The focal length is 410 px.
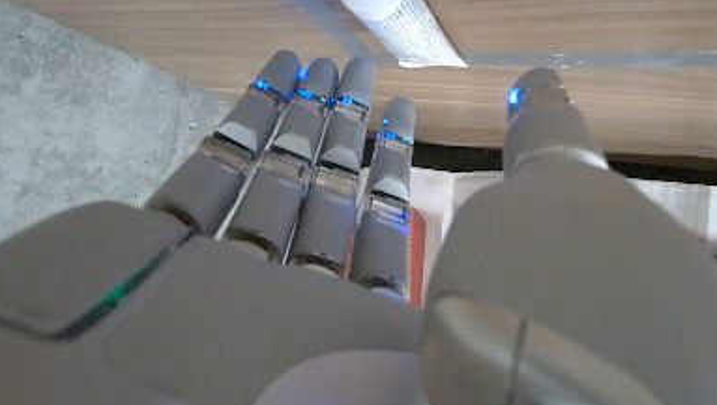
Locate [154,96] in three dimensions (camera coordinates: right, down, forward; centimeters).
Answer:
(-18.9, -9.2, 38.9)

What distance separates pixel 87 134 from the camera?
34.3 cm

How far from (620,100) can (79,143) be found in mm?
396

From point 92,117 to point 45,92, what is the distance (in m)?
0.037

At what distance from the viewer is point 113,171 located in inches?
14.52

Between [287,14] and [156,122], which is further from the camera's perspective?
[156,122]

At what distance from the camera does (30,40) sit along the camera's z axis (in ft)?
0.972

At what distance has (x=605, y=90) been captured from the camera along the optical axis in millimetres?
236

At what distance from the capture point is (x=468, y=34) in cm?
20.0

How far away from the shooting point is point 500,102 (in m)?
0.293

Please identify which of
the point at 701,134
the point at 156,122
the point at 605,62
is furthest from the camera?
the point at 156,122

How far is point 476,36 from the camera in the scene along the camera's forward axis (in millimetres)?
200

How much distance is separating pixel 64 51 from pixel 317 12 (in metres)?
0.229

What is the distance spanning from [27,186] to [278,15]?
0.233 meters

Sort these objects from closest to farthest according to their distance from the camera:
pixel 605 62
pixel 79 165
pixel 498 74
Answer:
pixel 605 62, pixel 498 74, pixel 79 165

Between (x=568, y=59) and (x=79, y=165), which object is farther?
(x=79, y=165)

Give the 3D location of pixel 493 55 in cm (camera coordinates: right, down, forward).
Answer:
(7.4, -7.5, 21.8)

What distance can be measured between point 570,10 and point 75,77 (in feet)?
1.145

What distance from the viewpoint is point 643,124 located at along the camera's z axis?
284 millimetres

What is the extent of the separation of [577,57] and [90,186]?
14.55 inches

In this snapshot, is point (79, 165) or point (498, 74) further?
point (79, 165)

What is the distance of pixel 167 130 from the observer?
0.410 meters

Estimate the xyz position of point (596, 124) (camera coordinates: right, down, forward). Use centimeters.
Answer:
(18.1, -5.5, 30.3)
